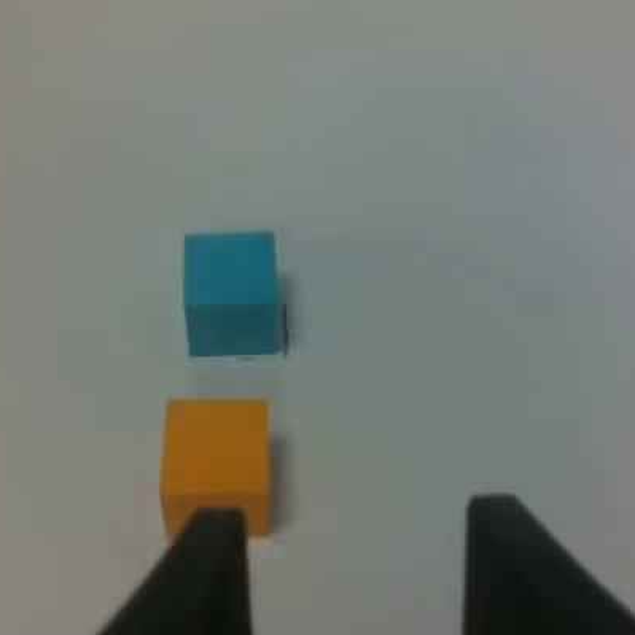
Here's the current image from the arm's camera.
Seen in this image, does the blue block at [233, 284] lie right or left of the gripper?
left
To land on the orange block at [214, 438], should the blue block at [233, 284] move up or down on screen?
down
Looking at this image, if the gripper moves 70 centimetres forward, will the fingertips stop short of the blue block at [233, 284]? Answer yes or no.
no
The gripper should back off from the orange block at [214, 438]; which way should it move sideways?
right
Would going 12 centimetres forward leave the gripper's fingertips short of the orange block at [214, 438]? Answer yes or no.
yes
